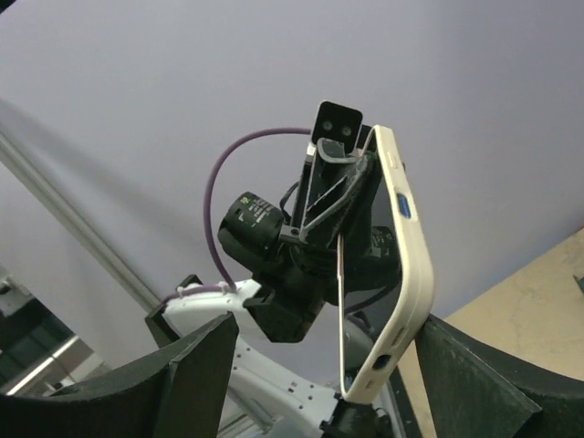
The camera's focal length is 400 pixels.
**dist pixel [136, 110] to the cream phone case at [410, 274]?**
0.723 m

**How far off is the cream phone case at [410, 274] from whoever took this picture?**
0.130 m

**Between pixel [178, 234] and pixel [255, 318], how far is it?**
0.425 m

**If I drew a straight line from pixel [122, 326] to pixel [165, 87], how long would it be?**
0.639 m

